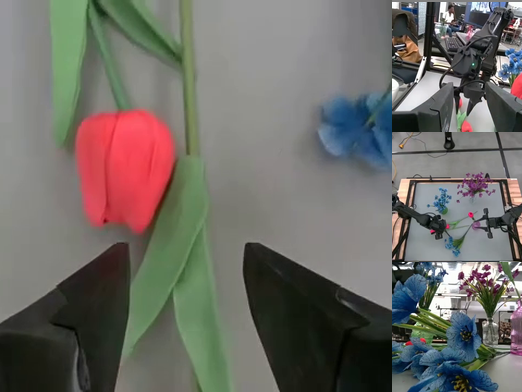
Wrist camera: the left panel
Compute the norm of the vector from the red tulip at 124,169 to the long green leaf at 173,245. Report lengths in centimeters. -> 3.7 cm
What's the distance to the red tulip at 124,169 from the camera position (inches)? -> 4.8 in
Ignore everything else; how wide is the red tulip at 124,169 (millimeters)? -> 34 mm
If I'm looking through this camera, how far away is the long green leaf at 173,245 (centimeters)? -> 13.8 cm
